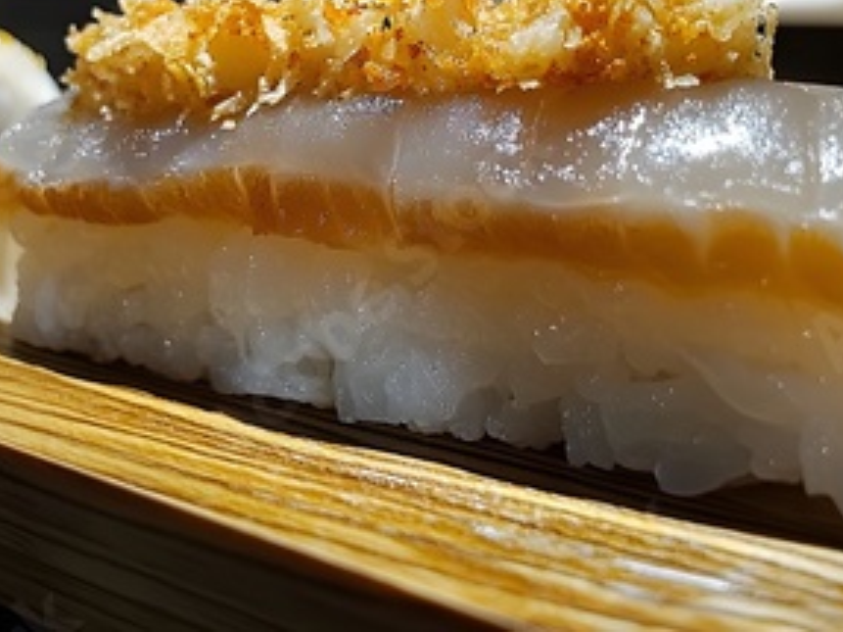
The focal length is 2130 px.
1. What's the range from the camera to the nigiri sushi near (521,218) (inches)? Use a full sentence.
The z-distance from the camera to the nigiri sushi near (521,218) is 5.4 inches.
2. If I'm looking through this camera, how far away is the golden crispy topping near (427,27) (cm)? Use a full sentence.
The camera sees the golden crispy topping near (427,27) at a depth of 14.5 centimeters.
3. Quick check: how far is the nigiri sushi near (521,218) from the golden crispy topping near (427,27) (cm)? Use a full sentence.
Taking depth into account, the nigiri sushi near (521,218) and the golden crispy topping near (427,27) are 1.7 centimeters apart.
